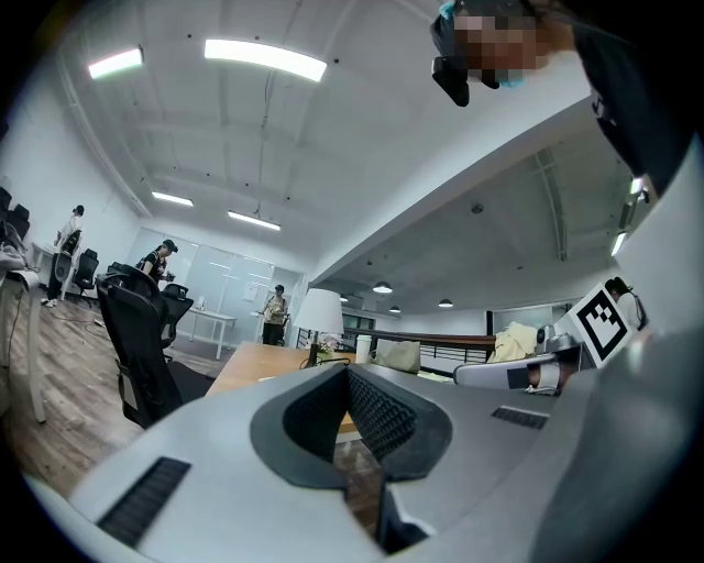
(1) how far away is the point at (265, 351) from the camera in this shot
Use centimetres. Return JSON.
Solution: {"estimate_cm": 89.6}
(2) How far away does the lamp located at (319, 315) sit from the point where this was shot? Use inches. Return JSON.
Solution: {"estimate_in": 24.5}
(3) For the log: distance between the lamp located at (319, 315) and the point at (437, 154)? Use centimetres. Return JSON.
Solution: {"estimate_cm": 182.1}
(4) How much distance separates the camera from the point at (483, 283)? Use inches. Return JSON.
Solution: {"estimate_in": 175.0}
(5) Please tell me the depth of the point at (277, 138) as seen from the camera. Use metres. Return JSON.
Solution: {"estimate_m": 2.163}
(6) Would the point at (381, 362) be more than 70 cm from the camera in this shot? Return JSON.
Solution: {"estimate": true}
